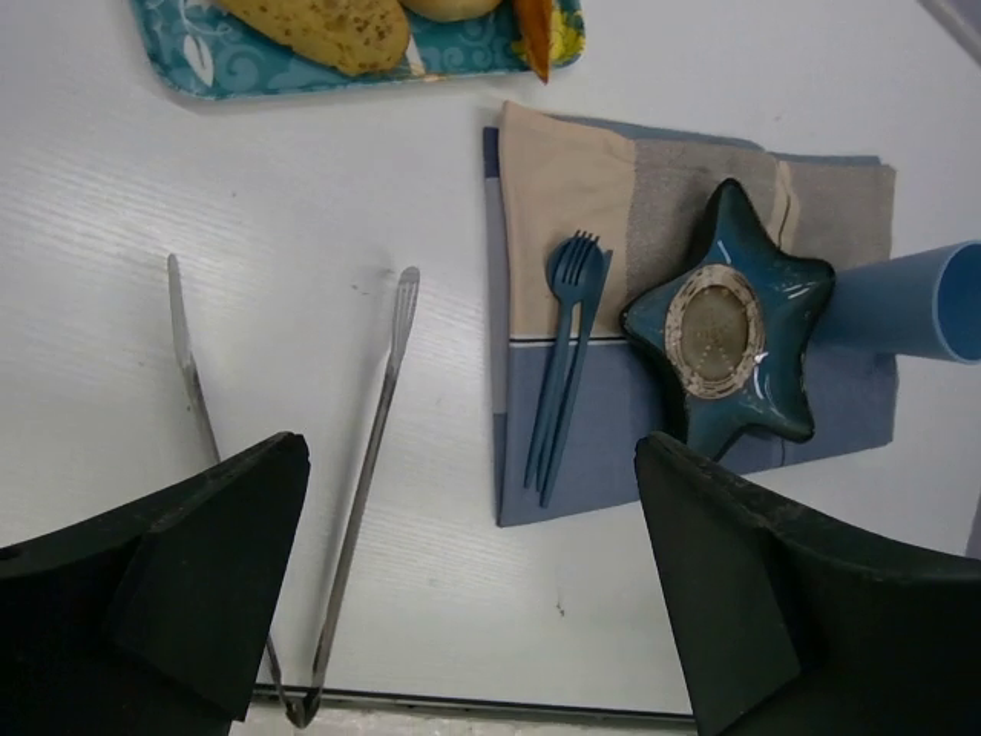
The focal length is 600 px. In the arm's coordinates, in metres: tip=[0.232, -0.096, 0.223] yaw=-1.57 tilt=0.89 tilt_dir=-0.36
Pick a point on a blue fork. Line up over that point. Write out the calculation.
Blue fork: at (570, 266)
Where the gripper would land: (329, 378)
Offset right in the picture ≈ 0.160 m
Offset up in the picture ≈ 0.072 m
Picture right, in the arm's axes = (cos(yaw), sin(yaw)) = (cos(-1.57), sin(-1.57)) = (0.001, -1.000)
Picture up, in the arm's axes = (-sin(yaw), cos(yaw)) = (1.000, 0.001)
Move = offset right · picture right + offset up · picture up = 0.160 · (0.001, -1.000) + 0.072 · (1.000, 0.001) = (0.072, -0.160) m
New position = tip + move = (0.232, -0.096) + (0.072, -0.160) = (0.304, -0.256) m
Length of the move = √(0.072² + (-0.160)²) = 0.175 m
Lined up before moving (within 0.02 m)? 0.175 ≥ 0.02, so no
